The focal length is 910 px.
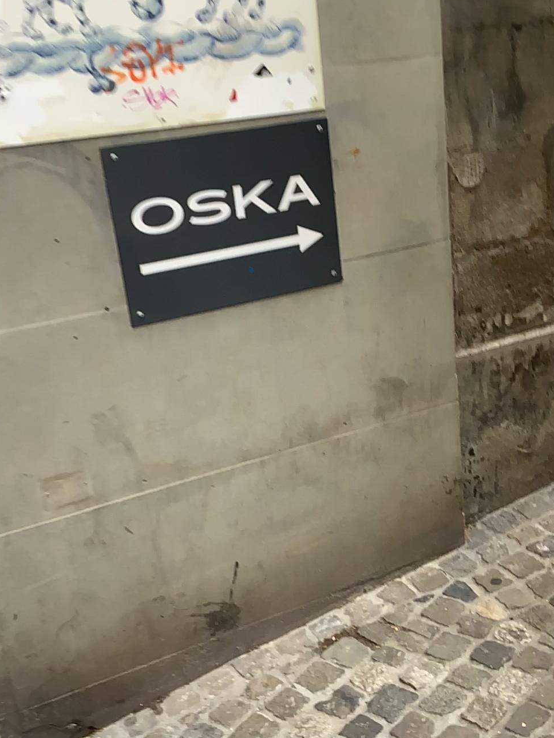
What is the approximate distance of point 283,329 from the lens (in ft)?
7.51

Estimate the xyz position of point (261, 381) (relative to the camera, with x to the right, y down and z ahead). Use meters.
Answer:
(-0.04, 0.03, 2.30)

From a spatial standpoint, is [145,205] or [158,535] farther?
[158,535]

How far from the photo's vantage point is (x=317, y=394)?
93.5 inches

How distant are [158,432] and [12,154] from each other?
28.3 inches

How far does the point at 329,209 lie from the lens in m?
2.27

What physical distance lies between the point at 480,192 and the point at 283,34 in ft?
2.55

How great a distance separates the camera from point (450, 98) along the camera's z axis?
246 centimetres

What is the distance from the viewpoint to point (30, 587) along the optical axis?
215 centimetres

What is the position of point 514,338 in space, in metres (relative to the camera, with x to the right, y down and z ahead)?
(0.71, -0.09, 2.72)

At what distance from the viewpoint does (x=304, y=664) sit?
2346 millimetres

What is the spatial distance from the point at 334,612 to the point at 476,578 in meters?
0.41

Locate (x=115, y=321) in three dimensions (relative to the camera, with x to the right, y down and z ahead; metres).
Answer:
(-0.37, -0.11, 2.09)

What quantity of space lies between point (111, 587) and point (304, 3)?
1459 mm

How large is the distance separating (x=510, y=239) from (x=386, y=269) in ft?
1.61

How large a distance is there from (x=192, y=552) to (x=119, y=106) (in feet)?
3.60

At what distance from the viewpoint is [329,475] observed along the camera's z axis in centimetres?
245

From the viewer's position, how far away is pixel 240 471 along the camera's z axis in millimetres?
2330

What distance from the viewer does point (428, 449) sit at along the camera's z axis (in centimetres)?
259
